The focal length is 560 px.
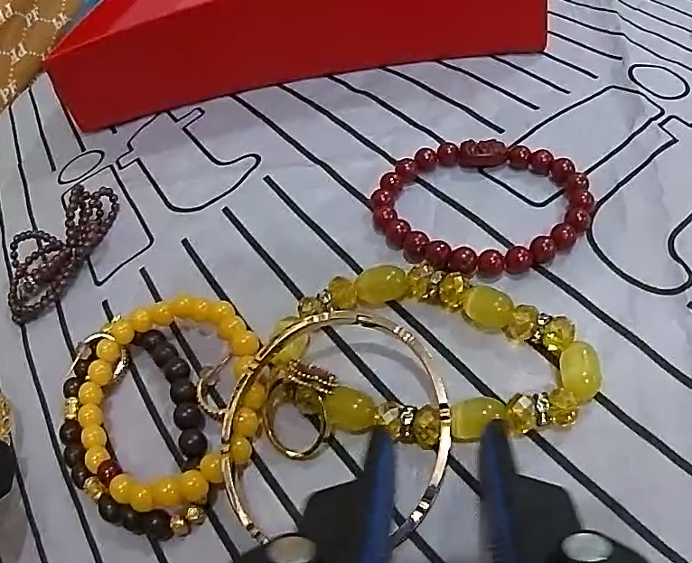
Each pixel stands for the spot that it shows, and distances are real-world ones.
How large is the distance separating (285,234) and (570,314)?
94mm

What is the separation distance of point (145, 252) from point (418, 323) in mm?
108

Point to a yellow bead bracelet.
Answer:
(166, 413)

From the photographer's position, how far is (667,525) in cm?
9.9

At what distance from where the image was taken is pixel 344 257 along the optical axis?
0.17 m

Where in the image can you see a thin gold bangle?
(444, 425)

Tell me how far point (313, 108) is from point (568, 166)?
0.11m

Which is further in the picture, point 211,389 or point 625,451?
point 211,389

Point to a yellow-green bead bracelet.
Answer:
(465,359)

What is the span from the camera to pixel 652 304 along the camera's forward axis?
0.438 ft

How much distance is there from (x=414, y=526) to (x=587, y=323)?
6.9 centimetres

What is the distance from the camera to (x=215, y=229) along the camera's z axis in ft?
0.64

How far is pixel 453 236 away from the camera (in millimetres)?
166

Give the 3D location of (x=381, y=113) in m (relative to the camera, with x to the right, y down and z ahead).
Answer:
(0.013, -0.066, 0.213)

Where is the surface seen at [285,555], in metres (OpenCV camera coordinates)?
(-0.010, 0.040, 0.076)

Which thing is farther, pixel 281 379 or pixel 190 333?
pixel 190 333

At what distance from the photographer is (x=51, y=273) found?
0.20 m

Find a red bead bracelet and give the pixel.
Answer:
[486, 209]

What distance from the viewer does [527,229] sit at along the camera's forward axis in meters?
0.16

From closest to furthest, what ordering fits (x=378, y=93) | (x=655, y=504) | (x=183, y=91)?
(x=655, y=504) → (x=378, y=93) → (x=183, y=91)

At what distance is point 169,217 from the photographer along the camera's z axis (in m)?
0.21
